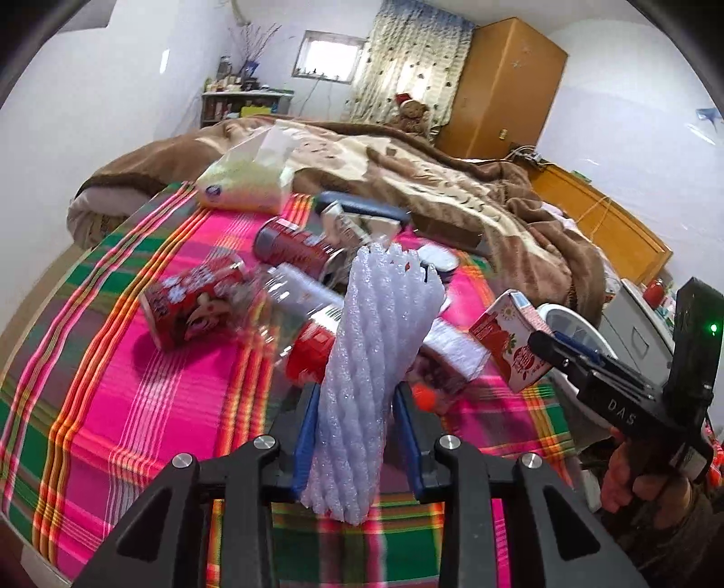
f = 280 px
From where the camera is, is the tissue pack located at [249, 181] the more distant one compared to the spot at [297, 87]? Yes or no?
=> No.
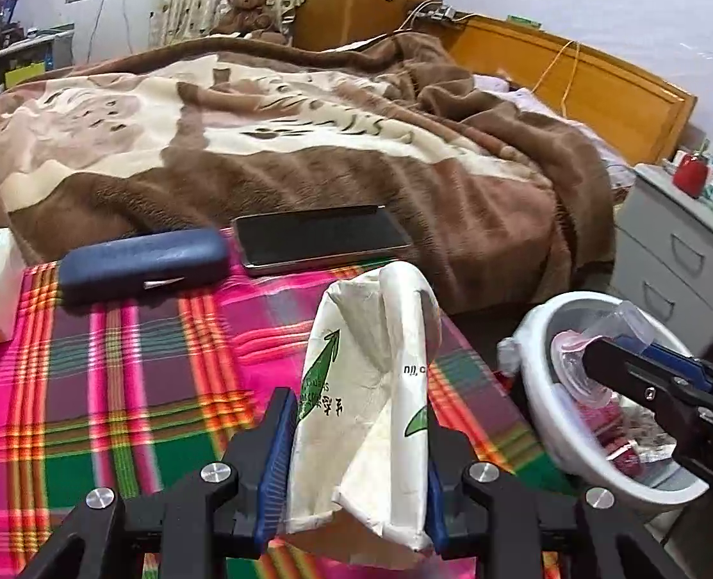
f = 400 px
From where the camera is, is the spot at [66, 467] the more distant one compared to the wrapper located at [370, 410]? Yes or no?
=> Yes.
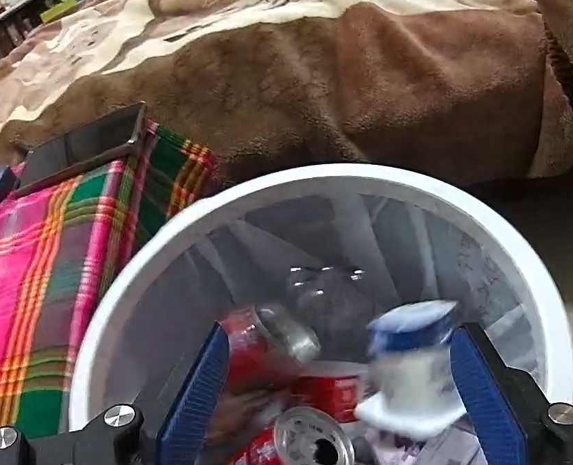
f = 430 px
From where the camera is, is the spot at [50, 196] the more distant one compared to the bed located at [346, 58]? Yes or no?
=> No.
